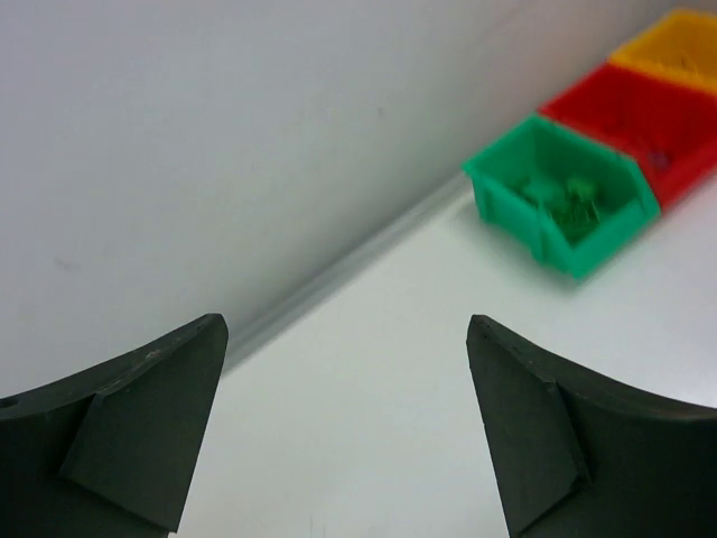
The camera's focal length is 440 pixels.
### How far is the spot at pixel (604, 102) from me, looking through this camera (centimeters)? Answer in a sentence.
The distance from the camera to the spot at pixel (604, 102) is 56.3 centimeters.

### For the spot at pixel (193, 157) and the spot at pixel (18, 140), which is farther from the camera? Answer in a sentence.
For the spot at pixel (193, 157) versus the spot at pixel (18, 140), the deeper object is the spot at pixel (193, 157).

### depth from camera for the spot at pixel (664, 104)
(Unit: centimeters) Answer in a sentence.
Measured from the camera, the spot at pixel (664, 104) is 49.3 centimeters away.

